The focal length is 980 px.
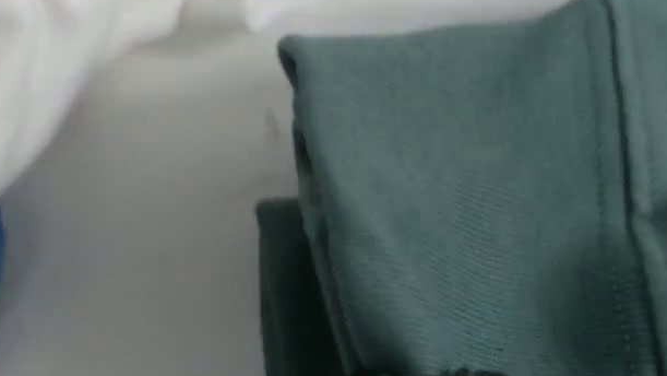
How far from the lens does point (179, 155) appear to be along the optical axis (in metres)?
0.171

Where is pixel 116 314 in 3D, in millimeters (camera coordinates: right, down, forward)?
(-35, 20, 162)

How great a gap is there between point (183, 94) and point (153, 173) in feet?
0.051

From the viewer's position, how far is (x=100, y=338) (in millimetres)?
161

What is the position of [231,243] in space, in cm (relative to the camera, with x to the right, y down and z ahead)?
(-1.7, 0.9, 16.5)

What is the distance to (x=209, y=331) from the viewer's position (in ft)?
0.523

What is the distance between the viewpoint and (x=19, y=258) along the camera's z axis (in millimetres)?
166

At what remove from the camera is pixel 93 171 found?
17.1 cm

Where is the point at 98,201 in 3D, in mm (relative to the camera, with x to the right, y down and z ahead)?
(-39, 2, 169)

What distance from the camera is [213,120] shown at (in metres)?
0.173

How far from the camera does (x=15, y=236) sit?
6.59 inches

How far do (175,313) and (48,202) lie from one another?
29mm

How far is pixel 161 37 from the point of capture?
7.04 inches

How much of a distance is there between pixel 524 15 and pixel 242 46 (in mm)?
53

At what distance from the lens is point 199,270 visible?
0.536 feet
